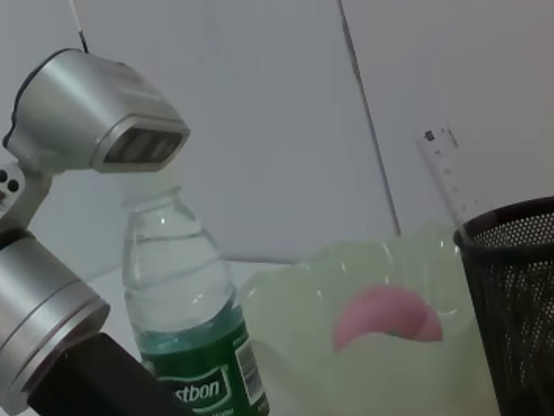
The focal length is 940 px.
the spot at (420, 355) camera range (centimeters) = 52
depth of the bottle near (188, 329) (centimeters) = 48
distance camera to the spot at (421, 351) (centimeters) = 51
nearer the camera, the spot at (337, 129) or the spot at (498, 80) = spot at (498, 80)
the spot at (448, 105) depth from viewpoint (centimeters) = 72
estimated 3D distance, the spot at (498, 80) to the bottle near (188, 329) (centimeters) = 32
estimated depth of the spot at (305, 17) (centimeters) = 80
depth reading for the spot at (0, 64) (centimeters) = 100
